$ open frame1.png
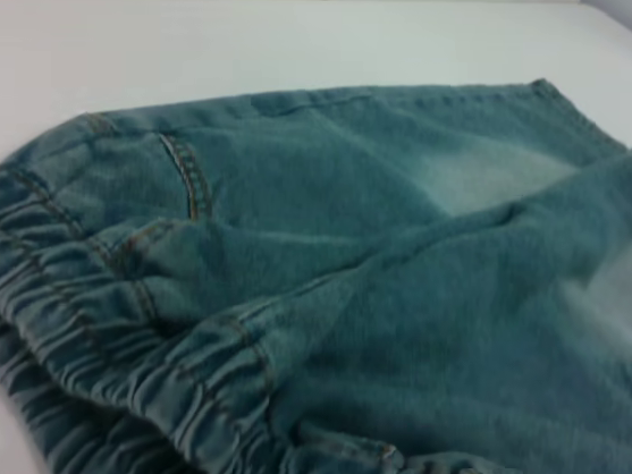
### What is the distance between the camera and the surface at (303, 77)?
44.6cm

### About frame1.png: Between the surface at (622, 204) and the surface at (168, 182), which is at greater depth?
the surface at (622, 204)

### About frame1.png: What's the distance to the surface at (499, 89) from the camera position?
55.1cm

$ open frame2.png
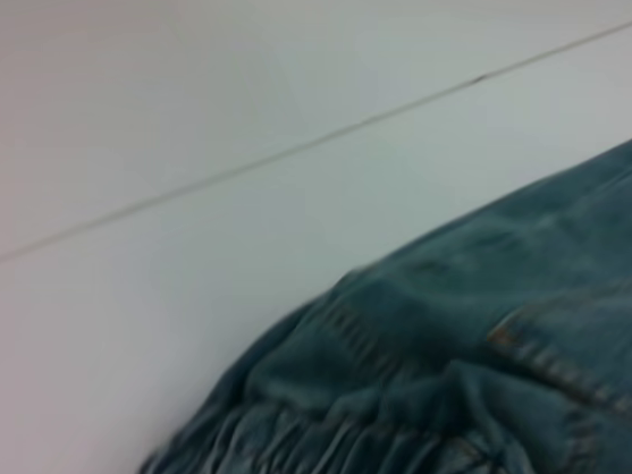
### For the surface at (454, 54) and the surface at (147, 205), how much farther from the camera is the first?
18.2cm

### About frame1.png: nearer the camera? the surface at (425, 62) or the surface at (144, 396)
the surface at (144, 396)

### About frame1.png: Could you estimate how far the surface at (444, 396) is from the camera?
27.6cm

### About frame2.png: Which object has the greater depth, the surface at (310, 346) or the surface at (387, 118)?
the surface at (387, 118)

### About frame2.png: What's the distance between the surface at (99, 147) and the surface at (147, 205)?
7.1cm

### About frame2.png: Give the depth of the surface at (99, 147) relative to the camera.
43.7cm

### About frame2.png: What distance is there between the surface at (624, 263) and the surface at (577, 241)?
2.6cm

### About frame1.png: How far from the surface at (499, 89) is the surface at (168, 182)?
33.5cm

